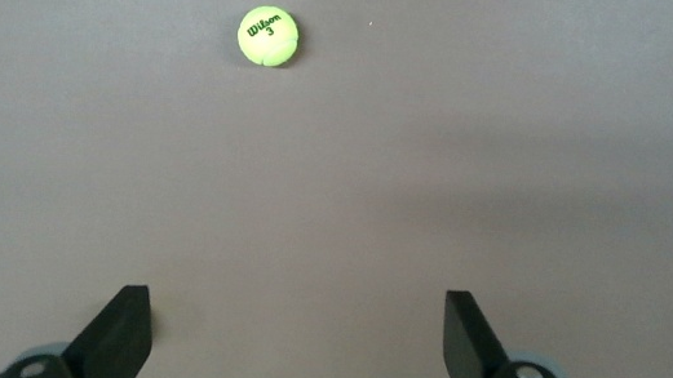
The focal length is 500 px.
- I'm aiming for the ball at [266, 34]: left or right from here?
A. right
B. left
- B
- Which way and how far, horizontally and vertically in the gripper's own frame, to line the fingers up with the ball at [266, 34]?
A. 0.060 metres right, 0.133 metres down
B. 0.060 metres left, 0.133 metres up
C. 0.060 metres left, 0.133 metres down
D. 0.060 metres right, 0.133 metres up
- B
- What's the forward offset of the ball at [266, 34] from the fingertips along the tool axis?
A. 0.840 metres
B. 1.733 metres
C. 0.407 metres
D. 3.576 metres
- C
